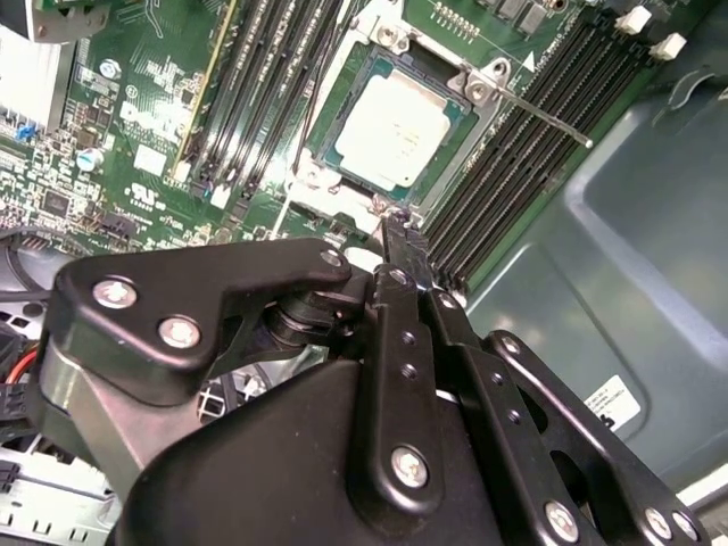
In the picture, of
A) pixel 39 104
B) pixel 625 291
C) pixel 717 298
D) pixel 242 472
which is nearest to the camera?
pixel 242 472

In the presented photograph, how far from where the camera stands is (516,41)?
0.19 meters

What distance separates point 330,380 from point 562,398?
6.2 centimetres

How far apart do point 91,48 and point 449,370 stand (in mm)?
198

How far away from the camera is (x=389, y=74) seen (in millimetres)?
192

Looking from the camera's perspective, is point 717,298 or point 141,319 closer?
point 141,319

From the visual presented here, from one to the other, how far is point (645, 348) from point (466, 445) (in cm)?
10.4

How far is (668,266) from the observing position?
16.2 centimetres

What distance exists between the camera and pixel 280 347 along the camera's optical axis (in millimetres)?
111

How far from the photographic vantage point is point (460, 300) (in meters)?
0.24

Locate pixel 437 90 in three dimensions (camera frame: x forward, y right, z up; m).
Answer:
(0.197, 0.033, 0.079)

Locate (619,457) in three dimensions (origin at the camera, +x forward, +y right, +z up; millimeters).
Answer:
(96, 56, -41)

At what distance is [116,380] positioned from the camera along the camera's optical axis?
6.7 cm

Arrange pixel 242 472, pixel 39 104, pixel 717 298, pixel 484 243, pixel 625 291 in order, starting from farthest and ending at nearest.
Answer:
pixel 484 243 → pixel 39 104 → pixel 625 291 → pixel 717 298 → pixel 242 472

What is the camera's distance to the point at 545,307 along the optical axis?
0.678 ft

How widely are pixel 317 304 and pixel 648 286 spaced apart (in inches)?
5.01

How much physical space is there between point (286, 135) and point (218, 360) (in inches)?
5.48

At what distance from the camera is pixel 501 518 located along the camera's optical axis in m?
0.07

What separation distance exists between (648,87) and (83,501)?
0.34m

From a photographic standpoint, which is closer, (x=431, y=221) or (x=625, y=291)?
(x=625, y=291)

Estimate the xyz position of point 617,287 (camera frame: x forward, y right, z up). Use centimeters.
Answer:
(17.5, 10.0, -0.7)

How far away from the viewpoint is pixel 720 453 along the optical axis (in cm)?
11.7

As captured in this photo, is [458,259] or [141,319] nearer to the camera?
[141,319]
